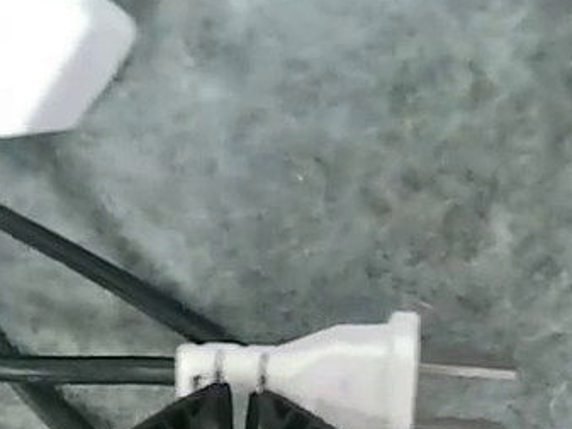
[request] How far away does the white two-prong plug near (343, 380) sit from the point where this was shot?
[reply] 11.6 centimetres
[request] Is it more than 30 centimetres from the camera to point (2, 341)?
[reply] no
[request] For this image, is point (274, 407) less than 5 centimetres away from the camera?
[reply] no
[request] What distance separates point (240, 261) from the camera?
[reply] 12.9 centimetres
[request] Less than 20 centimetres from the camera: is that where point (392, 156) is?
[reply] yes
